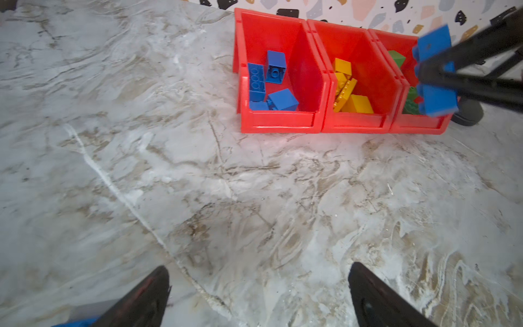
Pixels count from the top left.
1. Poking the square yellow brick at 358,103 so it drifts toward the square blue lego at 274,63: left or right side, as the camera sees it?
right
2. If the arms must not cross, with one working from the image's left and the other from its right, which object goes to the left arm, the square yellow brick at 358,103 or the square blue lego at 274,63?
the square blue lego
